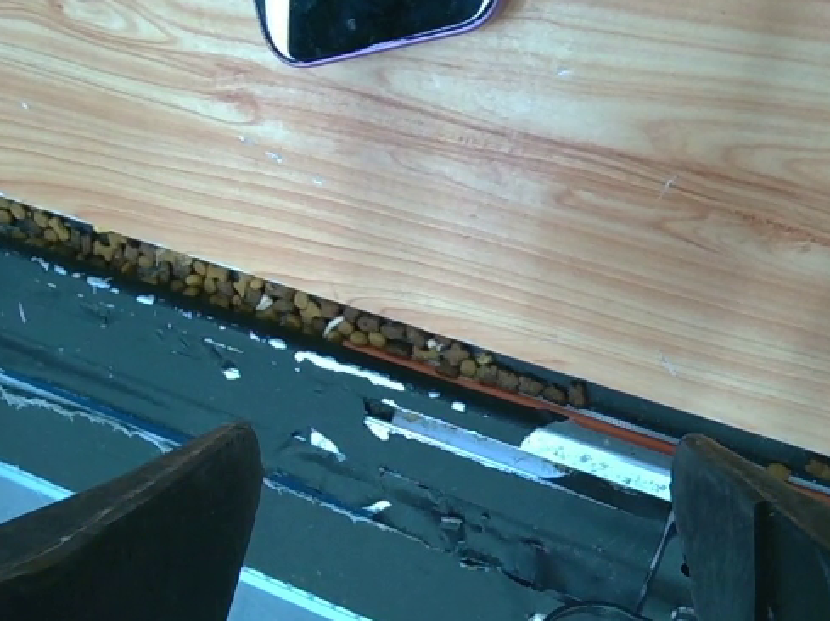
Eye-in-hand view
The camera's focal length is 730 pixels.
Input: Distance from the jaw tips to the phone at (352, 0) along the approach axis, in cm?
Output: approximately 11 cm
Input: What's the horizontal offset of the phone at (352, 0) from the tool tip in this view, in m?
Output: 0.03 m left
